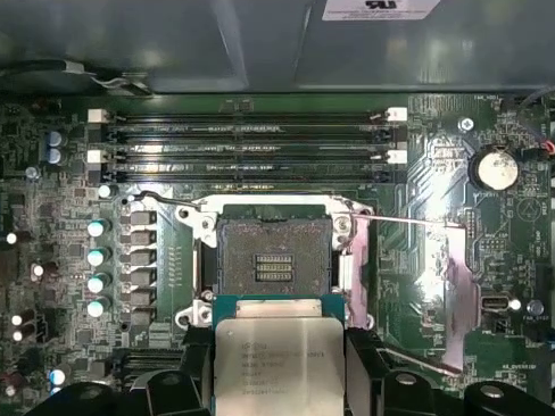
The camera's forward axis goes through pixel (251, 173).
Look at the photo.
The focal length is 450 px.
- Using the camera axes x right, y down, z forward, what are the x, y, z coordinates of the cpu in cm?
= (0.9, 6.7, 15.0)
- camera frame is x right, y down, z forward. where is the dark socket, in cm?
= (1.2, 4.3, 23.3)
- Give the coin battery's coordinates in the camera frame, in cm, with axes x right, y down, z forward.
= (12.1, -0.2, 22.7)
